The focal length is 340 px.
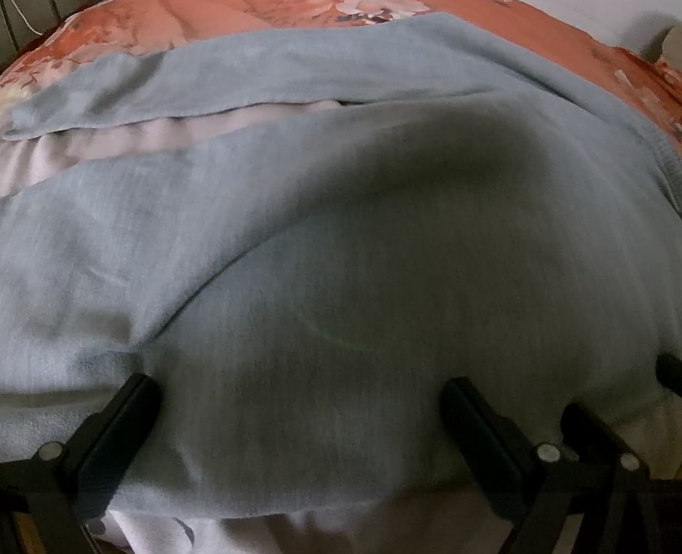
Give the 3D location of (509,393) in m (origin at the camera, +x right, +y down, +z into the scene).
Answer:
(0.064, 0.043, 0.112)

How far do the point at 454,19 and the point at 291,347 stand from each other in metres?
0.34

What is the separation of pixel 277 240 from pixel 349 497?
9.2 centimetres

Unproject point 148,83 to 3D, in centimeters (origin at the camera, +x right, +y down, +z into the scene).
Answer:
(-15.6, -16.6, 22.0)

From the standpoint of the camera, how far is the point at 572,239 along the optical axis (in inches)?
5.92

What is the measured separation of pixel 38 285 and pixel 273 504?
5.25 inches

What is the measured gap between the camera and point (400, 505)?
0.09 metres

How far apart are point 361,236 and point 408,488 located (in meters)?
0.09

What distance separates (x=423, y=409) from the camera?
0.343ft

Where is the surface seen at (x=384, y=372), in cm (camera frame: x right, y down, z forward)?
(1.5, 3.1, 10.8)

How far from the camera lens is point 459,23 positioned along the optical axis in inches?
9.75

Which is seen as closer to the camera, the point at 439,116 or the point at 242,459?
the point at 242,459

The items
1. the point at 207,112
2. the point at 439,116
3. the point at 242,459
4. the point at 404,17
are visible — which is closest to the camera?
the point at 242,459

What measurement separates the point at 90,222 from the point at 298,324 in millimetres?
112

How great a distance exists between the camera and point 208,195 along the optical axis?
0.438ft

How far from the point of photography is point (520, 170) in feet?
0.51

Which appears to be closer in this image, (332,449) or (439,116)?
(332,449)

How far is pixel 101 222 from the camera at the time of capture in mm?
128

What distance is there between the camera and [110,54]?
0.735 feet

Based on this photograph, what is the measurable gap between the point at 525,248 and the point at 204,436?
14.9cm

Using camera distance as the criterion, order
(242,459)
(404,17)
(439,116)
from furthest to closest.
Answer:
1. (404,17)
2. (439,116)
3. (242,459)

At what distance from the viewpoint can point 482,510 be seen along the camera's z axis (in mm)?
92

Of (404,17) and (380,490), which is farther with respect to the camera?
(404,17)
